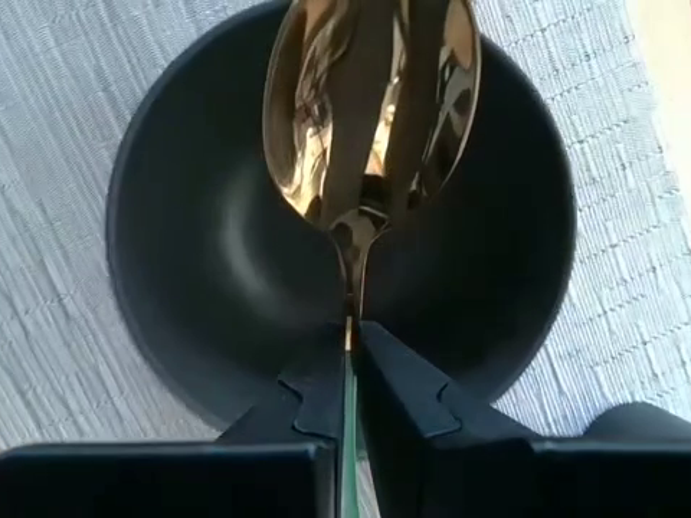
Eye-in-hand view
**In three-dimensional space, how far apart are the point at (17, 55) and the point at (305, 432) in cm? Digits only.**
22.9

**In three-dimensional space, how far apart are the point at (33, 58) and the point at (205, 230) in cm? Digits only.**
11.3

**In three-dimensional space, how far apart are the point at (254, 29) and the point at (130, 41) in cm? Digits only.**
9.4

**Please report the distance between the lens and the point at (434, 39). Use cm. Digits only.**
9.5

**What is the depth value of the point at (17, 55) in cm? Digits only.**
19.8

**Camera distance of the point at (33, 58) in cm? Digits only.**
19.9

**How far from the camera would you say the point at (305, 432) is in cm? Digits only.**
5.9

